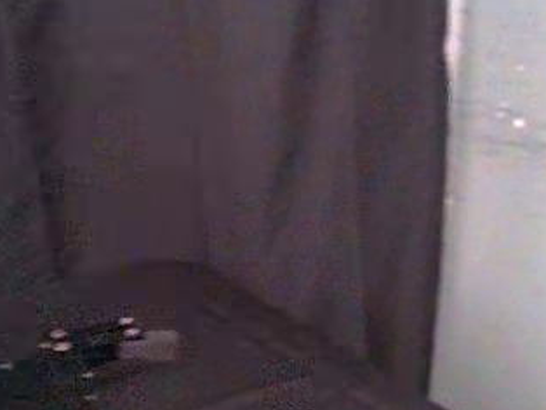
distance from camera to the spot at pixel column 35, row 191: 723 millimeters
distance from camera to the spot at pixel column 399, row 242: 850 millimeters
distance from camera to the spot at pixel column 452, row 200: 863 millimeters
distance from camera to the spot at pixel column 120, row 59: 719 millimeters
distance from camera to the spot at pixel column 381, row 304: 878 millimeters
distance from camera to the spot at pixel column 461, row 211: 856 millimeters
